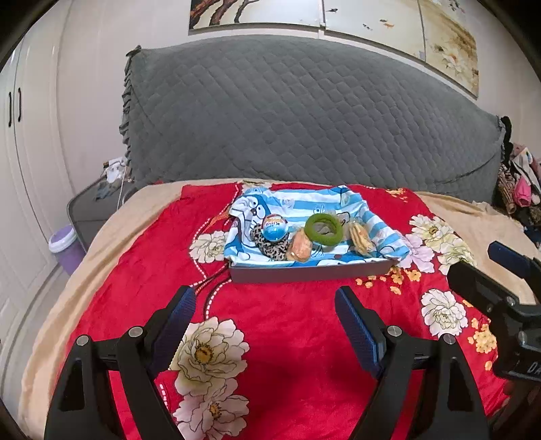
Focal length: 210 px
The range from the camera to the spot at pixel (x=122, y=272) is 330 mm.
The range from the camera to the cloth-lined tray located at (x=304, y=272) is 344 mm.
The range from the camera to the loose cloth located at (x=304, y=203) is 523 mm.
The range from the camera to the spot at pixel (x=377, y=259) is 344 mm.
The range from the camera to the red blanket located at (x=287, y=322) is 292 mm.
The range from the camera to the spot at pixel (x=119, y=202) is 686 mm.
